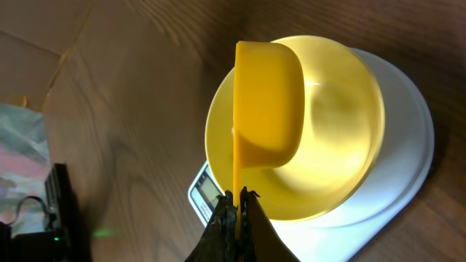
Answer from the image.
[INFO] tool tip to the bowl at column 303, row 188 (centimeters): 8.9
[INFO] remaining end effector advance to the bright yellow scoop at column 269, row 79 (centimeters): 2.4
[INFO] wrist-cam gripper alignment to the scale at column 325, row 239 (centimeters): right 7.0 and down 7.4
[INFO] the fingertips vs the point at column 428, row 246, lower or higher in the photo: higher
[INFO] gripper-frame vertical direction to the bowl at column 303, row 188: down
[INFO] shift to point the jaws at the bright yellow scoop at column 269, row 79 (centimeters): right 1.6 and up 5.0
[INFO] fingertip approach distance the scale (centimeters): 5.3
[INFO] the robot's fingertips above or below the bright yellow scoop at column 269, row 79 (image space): below
